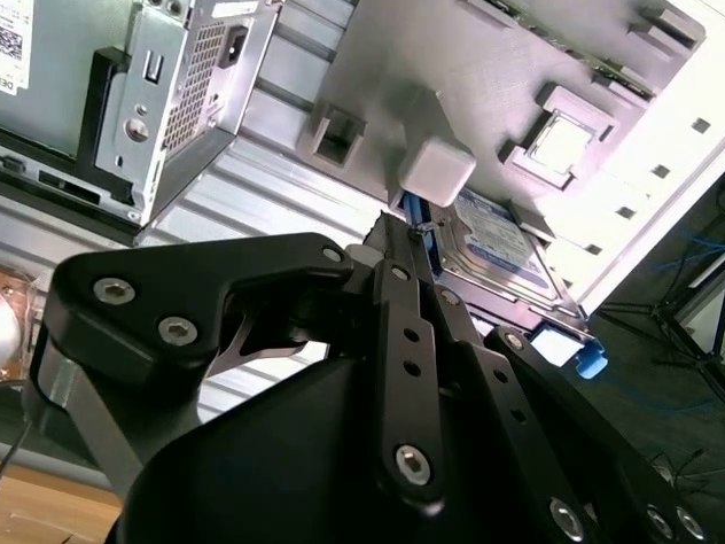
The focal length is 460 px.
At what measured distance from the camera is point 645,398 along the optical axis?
157.1cm

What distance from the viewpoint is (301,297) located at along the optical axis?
0.11 metres

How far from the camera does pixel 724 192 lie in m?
1.18

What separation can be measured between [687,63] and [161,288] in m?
0.38

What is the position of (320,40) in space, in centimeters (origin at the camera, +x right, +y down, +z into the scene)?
(-2.9, -16.1, 31.4)

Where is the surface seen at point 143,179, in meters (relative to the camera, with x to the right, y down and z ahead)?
(-0.092, -0.039, 0.190)

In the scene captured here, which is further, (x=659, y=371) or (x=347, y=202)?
(x=659, y=371)

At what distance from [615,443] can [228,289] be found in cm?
8.6

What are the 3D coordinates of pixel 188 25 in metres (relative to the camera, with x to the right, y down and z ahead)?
(-0.062, -0.087, 0.159)

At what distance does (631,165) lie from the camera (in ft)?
1.16

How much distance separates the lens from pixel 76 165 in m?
0.20

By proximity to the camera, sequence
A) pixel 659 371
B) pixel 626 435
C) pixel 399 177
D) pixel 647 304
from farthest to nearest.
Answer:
pixel 626 435 > pixel 659 371 > pixel 647 304 > pixel 399 177

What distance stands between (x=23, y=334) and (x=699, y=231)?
1.50 metres

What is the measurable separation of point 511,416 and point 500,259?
19.6 cm

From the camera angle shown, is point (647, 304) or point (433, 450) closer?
point (433, 450)

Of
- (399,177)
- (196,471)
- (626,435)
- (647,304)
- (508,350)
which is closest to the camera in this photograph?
(196,471)

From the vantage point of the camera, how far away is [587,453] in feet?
0.30

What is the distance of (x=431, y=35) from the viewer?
30.4 cm

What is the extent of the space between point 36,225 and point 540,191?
1.425 ft

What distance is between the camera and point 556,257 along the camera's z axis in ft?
1.31

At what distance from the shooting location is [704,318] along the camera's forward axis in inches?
49.00

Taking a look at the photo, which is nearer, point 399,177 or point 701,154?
point 399,177

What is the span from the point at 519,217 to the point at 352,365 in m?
0.28
